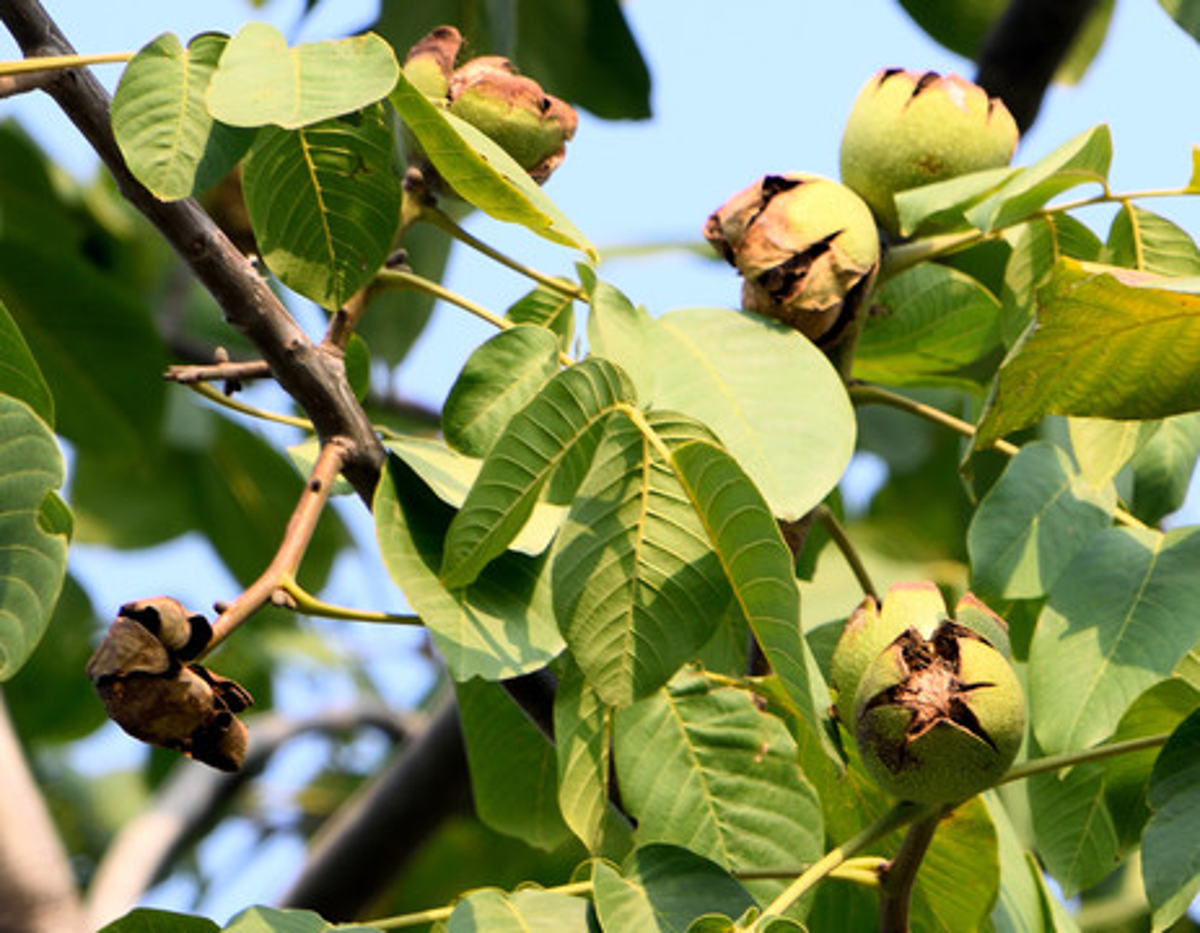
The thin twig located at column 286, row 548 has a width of 6 mm.
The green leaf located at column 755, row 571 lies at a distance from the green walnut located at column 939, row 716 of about 60 mm.
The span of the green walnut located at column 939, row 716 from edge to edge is 45 mm.
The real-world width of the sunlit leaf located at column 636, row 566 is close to 43 mm.
